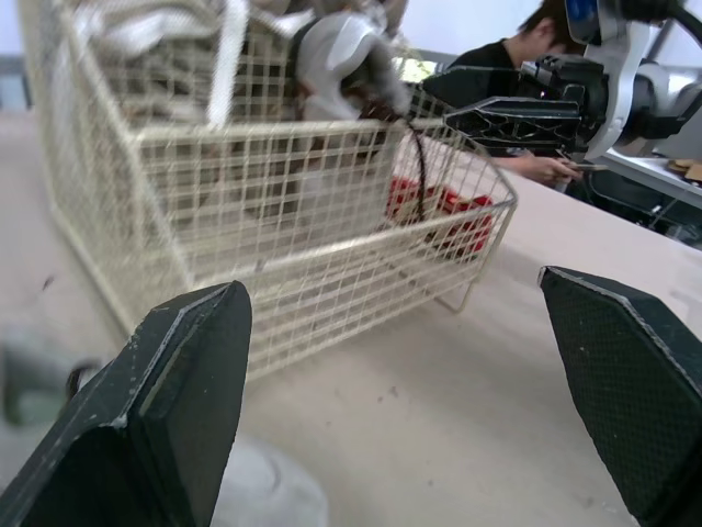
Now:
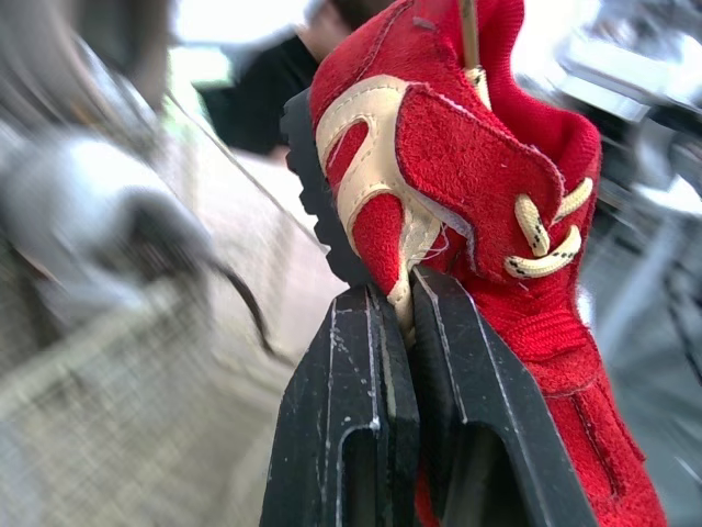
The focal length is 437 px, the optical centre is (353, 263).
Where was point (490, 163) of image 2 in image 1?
out of view
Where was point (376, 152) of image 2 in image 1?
out of view
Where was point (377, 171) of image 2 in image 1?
out of view
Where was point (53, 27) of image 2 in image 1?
out of view
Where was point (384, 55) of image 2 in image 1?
out of view
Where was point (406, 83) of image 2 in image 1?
out of view
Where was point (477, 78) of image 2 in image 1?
out of view
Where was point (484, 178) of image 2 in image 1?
out of view
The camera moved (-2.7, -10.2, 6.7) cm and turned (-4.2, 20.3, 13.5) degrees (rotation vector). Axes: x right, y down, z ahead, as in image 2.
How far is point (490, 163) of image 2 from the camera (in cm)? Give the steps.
In image 1: out of view, so can't triangulate
Estimated depth ≈ 8.5 cm
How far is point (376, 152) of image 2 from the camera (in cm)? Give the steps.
In image 1: out of view, so can't triangulate
Estimated depth ≈ 9.0 cm
